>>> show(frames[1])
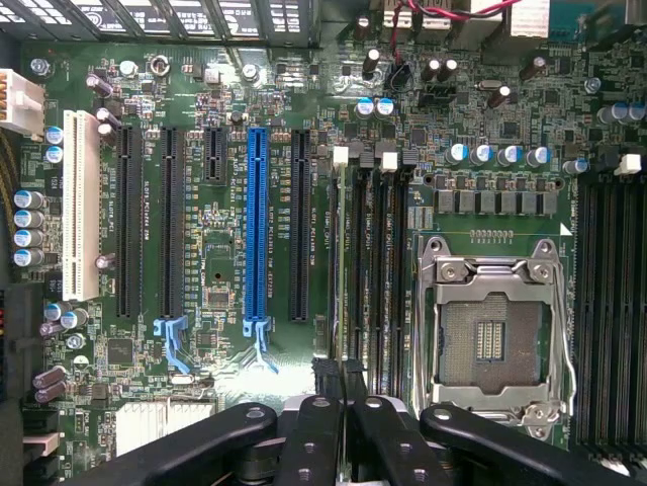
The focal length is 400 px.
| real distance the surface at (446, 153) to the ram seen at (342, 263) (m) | 0.08 |
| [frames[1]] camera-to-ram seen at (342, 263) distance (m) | 0.20 |
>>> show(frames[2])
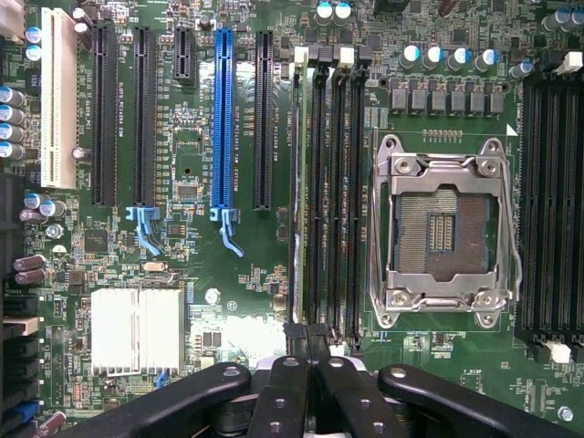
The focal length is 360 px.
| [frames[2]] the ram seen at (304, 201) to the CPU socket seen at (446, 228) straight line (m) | 0.08 |
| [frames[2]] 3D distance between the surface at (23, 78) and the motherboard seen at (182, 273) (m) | 0.13 |
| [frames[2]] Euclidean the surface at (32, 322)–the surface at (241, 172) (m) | 0.13 |
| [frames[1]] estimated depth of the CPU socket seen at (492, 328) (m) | 0.20 |
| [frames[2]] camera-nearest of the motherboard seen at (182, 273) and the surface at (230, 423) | surface at (230, 423) |
